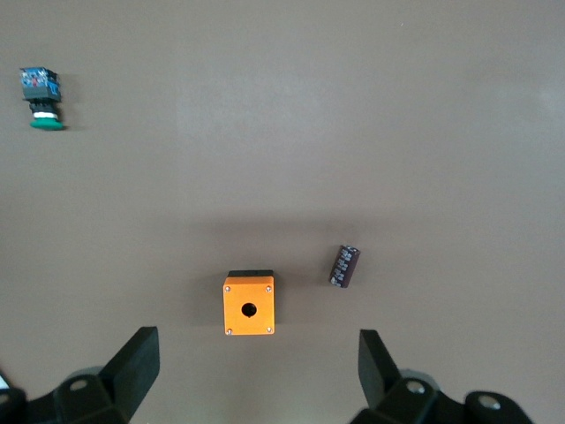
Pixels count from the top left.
[request] Do I correct left or right to get aligned with the small black cylinder?
[reply] right
[request] What is the forward (approach-axis) distance from the jaw tips to the small black cylinder?
[reply] approximately 35.5cm
